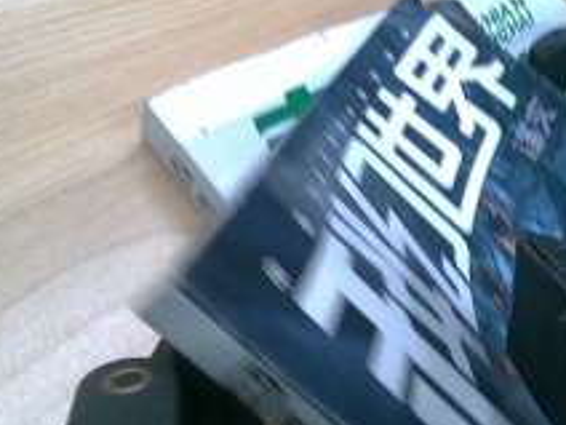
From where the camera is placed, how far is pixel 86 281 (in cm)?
13.9

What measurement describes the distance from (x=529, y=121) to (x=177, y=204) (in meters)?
0.117

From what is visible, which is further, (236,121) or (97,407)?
(236,121)

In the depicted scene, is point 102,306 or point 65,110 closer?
point 102,306

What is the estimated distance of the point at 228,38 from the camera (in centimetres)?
19.8

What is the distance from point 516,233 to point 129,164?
10.8 centimetres

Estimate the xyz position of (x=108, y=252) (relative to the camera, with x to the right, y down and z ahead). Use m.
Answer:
(-0.042, 0.010, 0.145)

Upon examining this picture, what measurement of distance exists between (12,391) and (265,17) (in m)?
0.146

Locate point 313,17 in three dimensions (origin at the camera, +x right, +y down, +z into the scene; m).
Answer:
(0.012, -0.073, 0.220)

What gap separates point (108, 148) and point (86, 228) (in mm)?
25

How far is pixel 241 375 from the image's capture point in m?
0.076

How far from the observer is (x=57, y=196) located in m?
0.148

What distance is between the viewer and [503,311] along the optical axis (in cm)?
13.6

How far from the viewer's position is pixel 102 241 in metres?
0.146

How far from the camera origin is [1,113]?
0.154m

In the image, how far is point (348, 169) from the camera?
0.136 meters

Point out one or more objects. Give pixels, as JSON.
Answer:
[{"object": "white book", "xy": [303, 113]}]

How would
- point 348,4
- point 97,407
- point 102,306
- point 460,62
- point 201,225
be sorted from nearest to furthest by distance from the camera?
point 97,407, point 102,306, point 201,225, point 460,62, point 348,4
